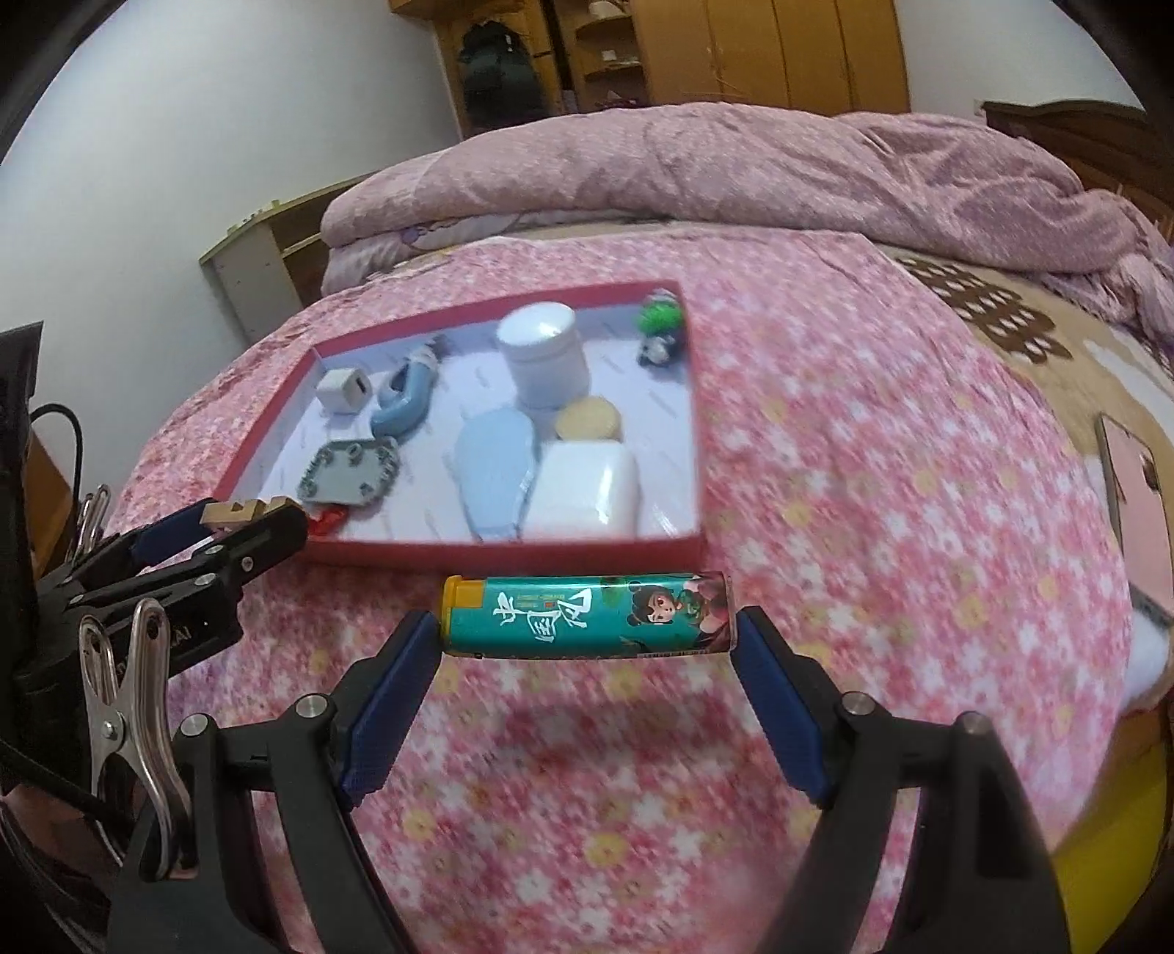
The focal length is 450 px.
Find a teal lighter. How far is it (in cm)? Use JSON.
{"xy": [670, 614], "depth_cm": 11.2}
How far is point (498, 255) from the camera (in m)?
0.470
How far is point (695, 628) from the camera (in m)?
0.110
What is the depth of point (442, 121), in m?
2.276
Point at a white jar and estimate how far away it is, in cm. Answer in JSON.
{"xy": [540, 343], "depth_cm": 20.4}
